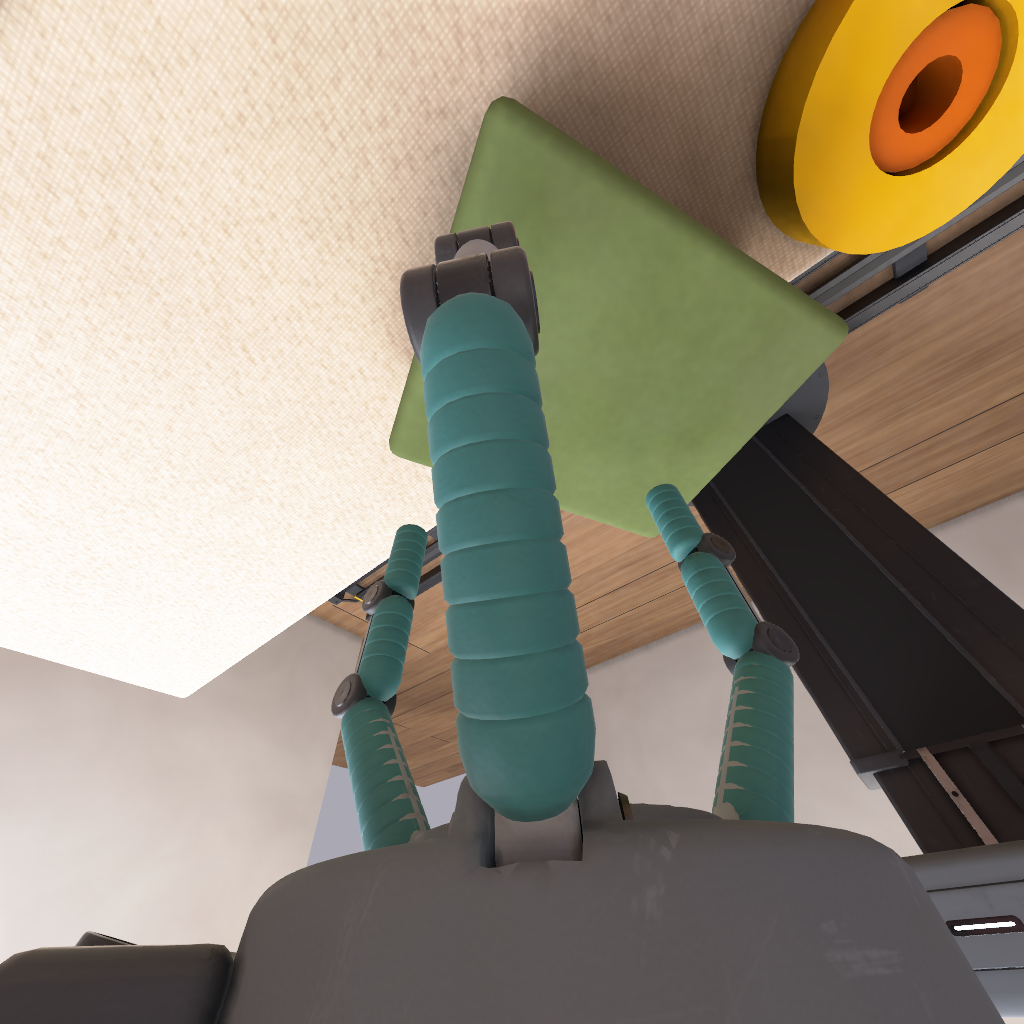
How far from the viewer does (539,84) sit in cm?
19.1

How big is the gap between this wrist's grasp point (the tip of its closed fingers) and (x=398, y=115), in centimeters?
18.1

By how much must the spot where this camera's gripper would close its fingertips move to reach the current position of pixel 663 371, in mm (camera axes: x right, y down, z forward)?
(62, -37, 1)

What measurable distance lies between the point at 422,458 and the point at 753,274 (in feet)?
0.519

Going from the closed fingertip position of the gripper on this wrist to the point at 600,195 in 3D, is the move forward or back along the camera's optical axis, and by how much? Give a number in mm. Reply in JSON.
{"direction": "back", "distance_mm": 41}

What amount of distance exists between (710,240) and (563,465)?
10.7 cm

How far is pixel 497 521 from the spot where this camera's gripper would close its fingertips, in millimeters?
133

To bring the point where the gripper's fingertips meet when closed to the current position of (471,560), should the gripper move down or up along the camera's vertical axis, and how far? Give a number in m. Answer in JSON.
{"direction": "down", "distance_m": 0.031}

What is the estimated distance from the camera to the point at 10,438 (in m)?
0.295

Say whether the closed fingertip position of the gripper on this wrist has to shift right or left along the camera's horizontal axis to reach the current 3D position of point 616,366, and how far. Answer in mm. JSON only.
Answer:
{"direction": "right", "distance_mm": 41}

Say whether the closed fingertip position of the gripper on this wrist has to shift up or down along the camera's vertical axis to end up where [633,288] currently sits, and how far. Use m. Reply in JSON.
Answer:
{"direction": "up", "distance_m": 0.060}

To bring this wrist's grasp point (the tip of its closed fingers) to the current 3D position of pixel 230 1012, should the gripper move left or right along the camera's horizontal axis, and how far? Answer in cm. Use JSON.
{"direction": "left", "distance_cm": 3.4}

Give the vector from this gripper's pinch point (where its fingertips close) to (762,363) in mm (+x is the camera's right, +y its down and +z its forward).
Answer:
(106, -40, 1)

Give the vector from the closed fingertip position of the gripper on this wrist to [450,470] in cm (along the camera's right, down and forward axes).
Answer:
(-1.2, 2.0, -12.8)

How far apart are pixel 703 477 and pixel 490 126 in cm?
17.6

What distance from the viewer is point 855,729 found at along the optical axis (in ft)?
1.693

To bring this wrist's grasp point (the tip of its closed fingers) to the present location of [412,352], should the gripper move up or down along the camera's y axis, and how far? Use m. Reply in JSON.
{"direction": "up", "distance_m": 0.083}

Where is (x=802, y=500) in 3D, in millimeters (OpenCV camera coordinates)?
(531, -21, 728)

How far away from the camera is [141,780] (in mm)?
1031

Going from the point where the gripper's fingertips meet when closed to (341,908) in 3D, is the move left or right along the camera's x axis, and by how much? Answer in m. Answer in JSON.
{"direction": "left", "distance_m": 0.021}
